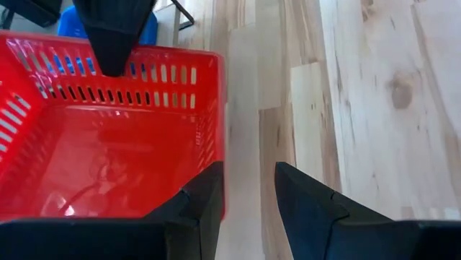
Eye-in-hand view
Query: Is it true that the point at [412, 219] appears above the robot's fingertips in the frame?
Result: No
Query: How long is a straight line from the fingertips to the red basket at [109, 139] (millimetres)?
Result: About 159 mm
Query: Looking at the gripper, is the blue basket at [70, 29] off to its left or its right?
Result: Left
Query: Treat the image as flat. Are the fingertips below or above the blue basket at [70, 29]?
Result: Below
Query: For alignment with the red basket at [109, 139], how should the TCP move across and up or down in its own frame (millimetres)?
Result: Left by 122 mm; down by 23 mm
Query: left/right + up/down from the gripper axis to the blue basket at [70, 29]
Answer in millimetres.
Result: Left by 266 mm; up by 84 mm
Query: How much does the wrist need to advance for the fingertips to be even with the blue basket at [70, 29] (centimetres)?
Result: About 30.0 cm
